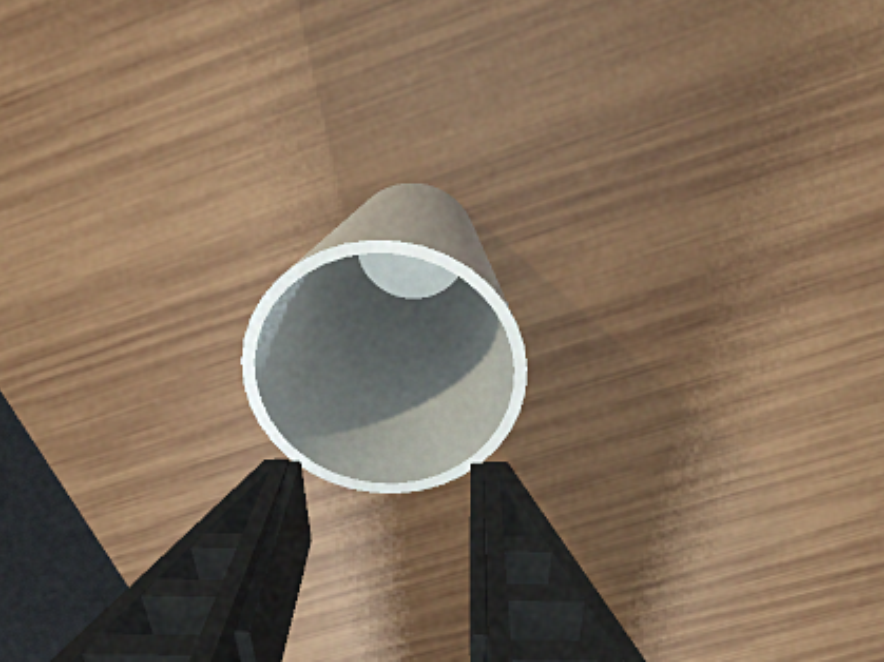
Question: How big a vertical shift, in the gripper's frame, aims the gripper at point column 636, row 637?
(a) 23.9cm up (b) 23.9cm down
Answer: (b)

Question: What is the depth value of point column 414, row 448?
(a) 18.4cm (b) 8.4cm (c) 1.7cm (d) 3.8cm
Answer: (a)

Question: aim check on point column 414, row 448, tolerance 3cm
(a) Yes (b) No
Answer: (b)

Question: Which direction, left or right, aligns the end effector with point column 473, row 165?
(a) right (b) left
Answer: (a)

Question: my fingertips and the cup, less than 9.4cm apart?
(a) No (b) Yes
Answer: (a)

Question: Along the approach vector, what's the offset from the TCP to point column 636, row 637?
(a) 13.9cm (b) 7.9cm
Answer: (a)

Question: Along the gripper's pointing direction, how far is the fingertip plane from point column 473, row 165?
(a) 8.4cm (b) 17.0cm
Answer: (b)

